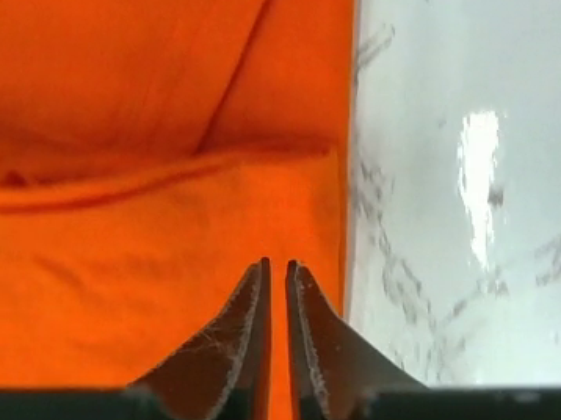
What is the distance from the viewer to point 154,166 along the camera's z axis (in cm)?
18.6

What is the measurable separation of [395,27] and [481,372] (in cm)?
11.2

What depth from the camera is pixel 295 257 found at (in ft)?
0.611

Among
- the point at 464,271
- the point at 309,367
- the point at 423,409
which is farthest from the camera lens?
the point at 464,271

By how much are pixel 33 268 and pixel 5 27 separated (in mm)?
76

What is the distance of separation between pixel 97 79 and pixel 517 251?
5.35 inches

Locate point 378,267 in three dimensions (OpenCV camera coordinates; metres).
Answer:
(0.031, 0.018, 0.194)

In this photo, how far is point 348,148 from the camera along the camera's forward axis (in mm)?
184

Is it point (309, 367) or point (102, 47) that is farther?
point (102, 47)

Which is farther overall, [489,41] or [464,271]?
[464,271]

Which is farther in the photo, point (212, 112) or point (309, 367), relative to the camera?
point (212, 112)

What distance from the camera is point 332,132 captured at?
180 mm

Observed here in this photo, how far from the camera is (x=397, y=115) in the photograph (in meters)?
0.179

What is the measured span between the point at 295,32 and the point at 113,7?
5.3 centimetres

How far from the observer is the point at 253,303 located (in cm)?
11.7

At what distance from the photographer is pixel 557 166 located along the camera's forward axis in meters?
0.174

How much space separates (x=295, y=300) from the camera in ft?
0.390

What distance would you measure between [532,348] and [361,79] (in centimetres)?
10.0

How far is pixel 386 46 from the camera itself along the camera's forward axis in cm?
17.4

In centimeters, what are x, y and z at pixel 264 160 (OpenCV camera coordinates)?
(-0.5, -1.4, 17.8)

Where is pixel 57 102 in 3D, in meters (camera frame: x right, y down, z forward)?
(-0.068, -0.033, 0.186)

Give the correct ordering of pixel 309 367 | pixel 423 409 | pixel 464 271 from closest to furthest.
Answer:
pixel 423 409
pixel 309 367
pixel 464 271

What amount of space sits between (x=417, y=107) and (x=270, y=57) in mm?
45
